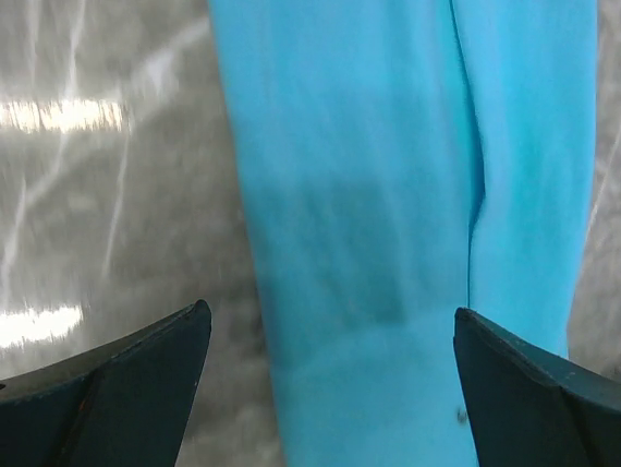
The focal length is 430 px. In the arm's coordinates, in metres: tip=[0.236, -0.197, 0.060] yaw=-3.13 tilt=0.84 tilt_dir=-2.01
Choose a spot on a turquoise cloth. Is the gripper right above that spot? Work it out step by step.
Turquoise cloth: pixel (415, 141)
Going straight down, the gripper lands at: (288, 290)
Offset right in the image ≈ 0.059 m
Offset up in the image ≈ 0.068 m
Image right, in the arm's axes = (cos(yaw), sin(yaw)) = (cos(-3.13), sin(-3.13)) = (-1.000, -0.012)
Image up, in the arm's axes = (-sin(yaw), cos(yaw)) = (0.012, -1.000)
Move = offset right × image right + offset up × image up = 0.059 × (-1.000, -0.012) + 0.068 × (0.012, -1.000) = (-0.058, -0.069) m
Target = tip + move = (0.236, -0.197) + (-0.058, -0.069) = (0.178, -0.266) m
Length of the move = √((-0.058)² + (-0.069)²) = 0.090 m
Lined up (within 0.02 m)? 0.090 ≥ 0.02, so no
